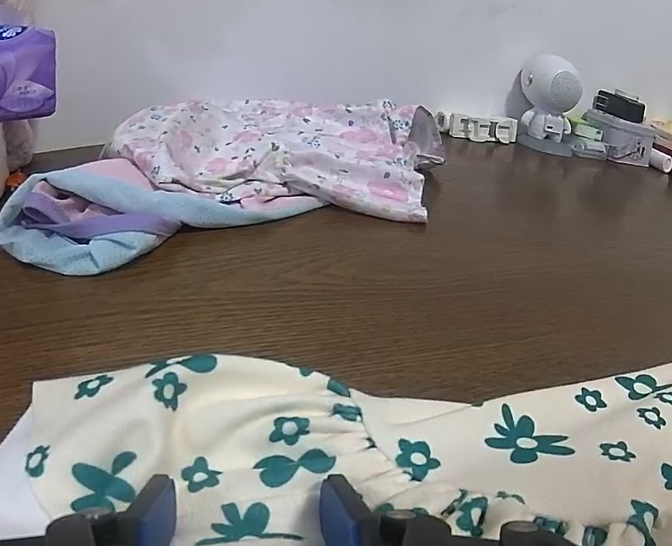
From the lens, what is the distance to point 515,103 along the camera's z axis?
72.9cm

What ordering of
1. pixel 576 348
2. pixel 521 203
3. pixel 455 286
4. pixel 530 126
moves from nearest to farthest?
pixel 576 348 < pixel 455 286 < pixel 521 203 < pixel 530 126

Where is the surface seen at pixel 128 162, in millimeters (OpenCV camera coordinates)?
(-148, -85, 382)

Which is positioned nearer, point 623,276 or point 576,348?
point 576,348

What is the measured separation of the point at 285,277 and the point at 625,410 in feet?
0.611

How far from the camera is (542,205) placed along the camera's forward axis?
1.580 feet

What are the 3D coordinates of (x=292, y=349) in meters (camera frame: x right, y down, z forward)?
(-0.019, 0.034, 0.246)

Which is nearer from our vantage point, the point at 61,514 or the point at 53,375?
the point at 61,514

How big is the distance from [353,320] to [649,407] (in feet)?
0.475

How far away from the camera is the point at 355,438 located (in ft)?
0.552

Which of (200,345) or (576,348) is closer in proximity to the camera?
(200,345)

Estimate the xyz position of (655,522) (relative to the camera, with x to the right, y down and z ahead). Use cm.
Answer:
(10.1, 6.9, 13.7)

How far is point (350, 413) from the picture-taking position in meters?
0.178

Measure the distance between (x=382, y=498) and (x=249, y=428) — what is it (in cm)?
4.8

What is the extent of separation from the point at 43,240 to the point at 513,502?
27.9 cm

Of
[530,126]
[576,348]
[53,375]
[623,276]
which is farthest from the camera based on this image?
[530,126]

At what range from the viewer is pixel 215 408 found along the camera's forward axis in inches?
6.79

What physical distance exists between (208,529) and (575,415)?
0.481 ft

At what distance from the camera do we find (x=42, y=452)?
151 mm

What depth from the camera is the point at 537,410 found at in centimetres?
20.0

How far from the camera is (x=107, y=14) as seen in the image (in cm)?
51.3

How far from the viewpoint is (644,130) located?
0.729 meters

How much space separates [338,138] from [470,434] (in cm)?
31.4
